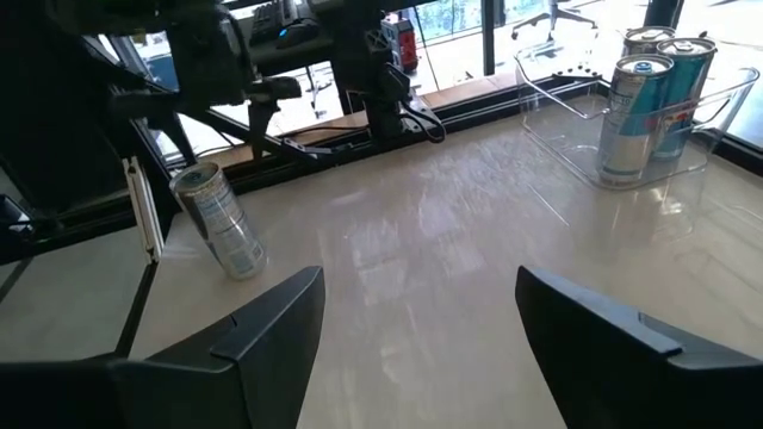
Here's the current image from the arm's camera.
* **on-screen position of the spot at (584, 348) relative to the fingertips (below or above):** below
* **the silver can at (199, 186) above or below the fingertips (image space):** above
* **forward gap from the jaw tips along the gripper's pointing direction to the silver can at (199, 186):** 0.27 meters
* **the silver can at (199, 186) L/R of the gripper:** left
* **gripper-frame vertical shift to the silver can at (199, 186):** 0.05 meters down
